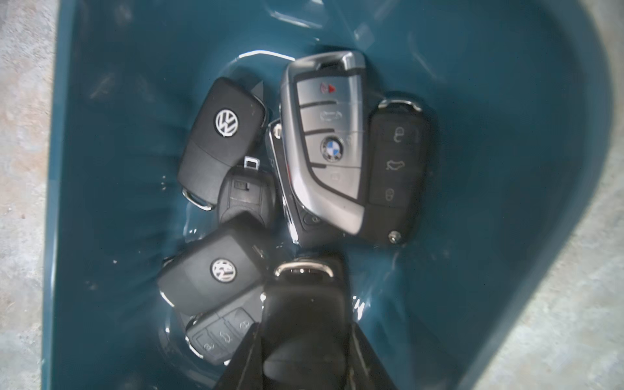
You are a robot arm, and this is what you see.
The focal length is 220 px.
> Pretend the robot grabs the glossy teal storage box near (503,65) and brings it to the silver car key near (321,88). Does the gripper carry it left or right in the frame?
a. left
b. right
a
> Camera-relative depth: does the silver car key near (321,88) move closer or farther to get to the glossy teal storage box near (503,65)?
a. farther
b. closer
b
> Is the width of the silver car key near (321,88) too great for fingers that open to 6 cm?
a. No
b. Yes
a
